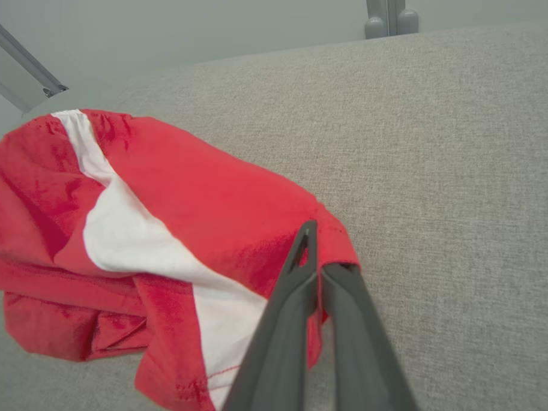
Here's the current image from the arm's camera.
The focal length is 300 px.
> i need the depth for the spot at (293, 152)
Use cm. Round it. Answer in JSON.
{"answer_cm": 22}
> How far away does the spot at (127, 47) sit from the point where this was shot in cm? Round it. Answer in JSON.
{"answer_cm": 77}
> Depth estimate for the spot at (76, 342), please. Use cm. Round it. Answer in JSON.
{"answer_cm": 18}
